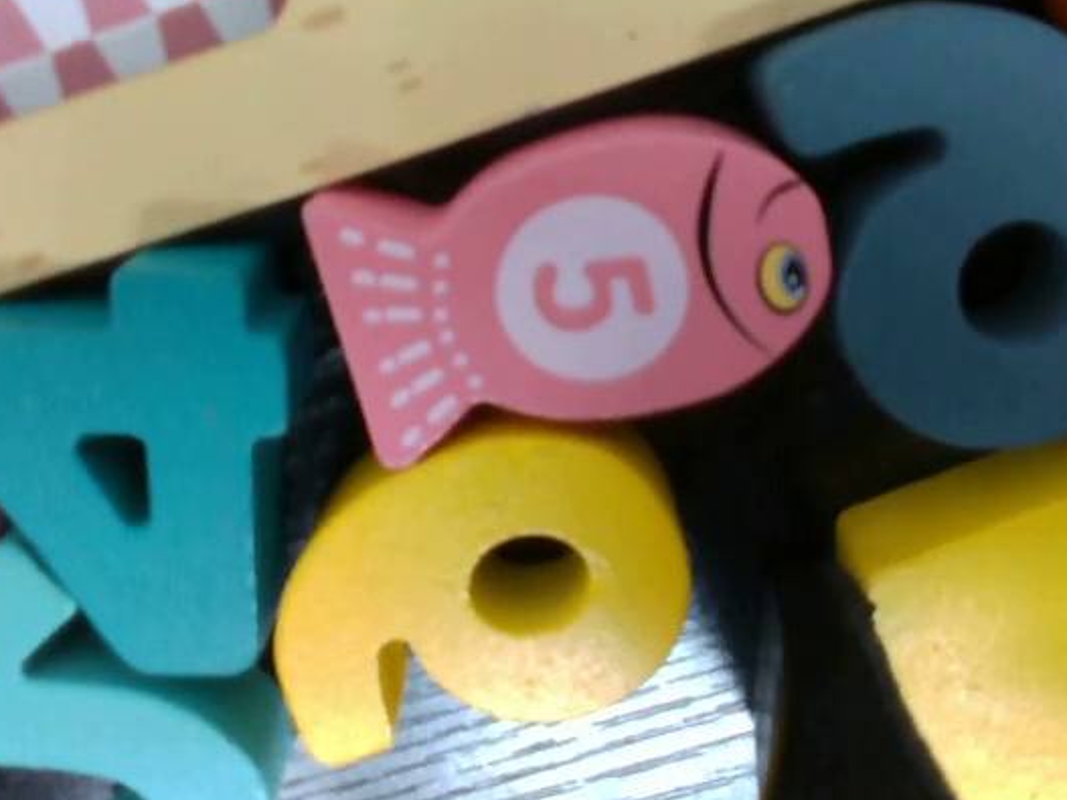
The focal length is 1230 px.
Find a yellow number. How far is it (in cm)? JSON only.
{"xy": [497, 596], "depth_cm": 11.1}
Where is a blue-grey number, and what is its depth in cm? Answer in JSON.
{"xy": [982, 209], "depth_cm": 9.7}
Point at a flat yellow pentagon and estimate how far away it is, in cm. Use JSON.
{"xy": [1043, 634], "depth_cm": 10.8}
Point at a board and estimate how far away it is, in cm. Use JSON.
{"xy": [517, 49], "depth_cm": 9.6}
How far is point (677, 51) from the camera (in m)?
0.097
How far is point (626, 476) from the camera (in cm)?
10.4
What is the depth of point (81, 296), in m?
0.104
